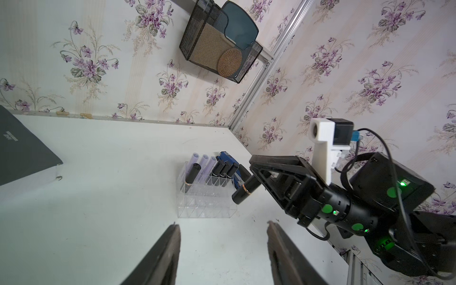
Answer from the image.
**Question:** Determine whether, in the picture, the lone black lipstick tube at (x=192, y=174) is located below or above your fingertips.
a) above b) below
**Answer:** a

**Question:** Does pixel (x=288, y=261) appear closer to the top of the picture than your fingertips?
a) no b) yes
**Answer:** a

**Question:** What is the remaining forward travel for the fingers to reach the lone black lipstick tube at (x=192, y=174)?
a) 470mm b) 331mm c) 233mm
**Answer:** c

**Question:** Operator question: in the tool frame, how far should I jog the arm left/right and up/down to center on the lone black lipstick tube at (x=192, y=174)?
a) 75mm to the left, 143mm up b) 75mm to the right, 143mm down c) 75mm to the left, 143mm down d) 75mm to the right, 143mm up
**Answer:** c

